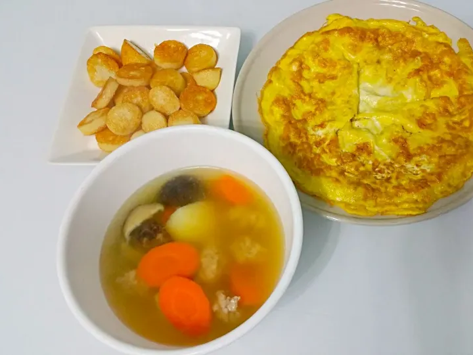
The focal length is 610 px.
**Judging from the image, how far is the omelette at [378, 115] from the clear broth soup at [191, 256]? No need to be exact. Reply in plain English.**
That's roughly 21 centimetres.

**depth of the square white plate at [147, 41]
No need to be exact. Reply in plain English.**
It's about 62 centimetres away.

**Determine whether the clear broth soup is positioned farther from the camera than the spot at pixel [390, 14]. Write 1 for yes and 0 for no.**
0

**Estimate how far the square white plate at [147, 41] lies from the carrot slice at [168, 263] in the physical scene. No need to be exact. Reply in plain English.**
~27 centimetres

